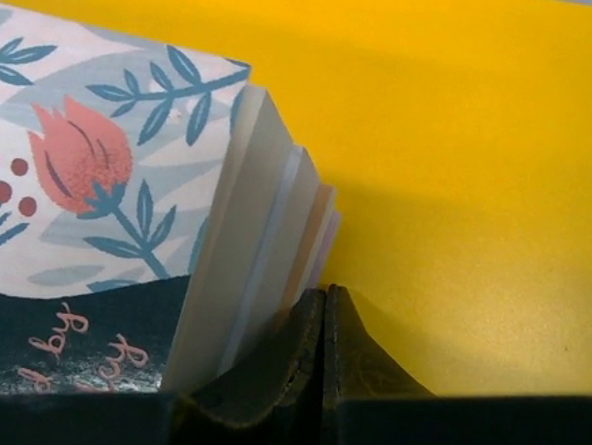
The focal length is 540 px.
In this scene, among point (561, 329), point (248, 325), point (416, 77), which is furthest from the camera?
point (416, 77)

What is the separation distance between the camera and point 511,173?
149mm

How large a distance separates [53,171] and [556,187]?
0.413 feet

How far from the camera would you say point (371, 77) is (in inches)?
6.41

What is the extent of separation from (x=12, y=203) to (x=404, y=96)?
0.11 m

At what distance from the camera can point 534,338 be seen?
14.1 cm

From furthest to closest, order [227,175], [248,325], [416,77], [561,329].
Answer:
[416,77], [561,329], [248,325], [227,175]

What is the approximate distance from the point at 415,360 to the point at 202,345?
0.07 metres

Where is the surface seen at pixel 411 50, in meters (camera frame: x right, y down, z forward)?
(0.035, -0.053, 0.162)

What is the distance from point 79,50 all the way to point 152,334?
0.159 feet

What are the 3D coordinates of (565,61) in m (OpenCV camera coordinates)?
(0.079, -0.048, 0.151)

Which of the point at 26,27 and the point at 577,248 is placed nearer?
the point at 26,27

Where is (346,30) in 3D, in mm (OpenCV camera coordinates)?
(16, -60, 168)

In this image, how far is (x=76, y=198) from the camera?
0.293 feet

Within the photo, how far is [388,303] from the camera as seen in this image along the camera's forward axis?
0.494ft

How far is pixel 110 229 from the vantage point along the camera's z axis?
88 millimetres

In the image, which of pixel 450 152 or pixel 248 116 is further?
pixel 450 152

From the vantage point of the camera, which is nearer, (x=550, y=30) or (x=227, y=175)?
(x=227, y=175)

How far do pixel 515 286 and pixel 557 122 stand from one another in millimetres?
49

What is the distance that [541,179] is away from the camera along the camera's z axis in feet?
0.48

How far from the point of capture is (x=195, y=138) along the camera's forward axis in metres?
0.09

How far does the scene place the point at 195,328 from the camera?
91mm

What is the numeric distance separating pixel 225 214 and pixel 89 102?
2.9 cm
